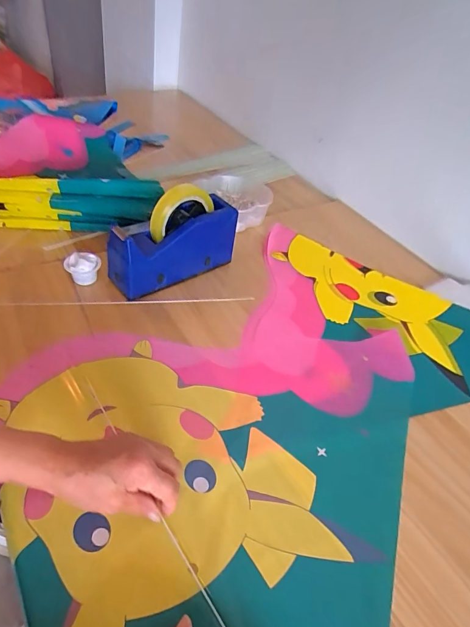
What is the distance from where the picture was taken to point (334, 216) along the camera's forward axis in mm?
811

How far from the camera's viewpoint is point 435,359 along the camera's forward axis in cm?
56.9

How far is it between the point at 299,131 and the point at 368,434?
1023mm

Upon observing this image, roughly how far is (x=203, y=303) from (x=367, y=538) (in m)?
0.375

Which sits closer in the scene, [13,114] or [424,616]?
[424,616]

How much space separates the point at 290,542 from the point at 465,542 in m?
0.187

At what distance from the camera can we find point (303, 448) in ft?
1.361

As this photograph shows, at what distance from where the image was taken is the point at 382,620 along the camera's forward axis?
0.994 feet

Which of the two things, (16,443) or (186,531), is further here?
(186,531)

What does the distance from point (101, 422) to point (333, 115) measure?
103.2 cm

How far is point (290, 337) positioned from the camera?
545 mm

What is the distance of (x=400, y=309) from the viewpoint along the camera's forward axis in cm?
63.8

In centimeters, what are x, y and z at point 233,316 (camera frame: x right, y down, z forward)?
(-0.6, 1.0, 56.0)

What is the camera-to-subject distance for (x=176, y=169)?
3.097 feet

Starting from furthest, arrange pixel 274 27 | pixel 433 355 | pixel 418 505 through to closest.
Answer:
pixel 274 27
pixel 433 355
pixel 418 505

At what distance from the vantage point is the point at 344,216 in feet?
2.696

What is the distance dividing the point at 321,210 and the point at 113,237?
477mm

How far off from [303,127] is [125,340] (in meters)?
0.963

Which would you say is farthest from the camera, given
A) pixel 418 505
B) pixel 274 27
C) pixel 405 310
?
pixel 274 27

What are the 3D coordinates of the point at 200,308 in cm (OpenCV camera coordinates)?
(-5.7, -0.3, 56.7)

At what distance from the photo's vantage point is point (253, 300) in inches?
23.48

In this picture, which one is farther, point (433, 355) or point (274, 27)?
point (274, 27)

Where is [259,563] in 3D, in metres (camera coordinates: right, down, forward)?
(0.024, 0.237, 0.312)
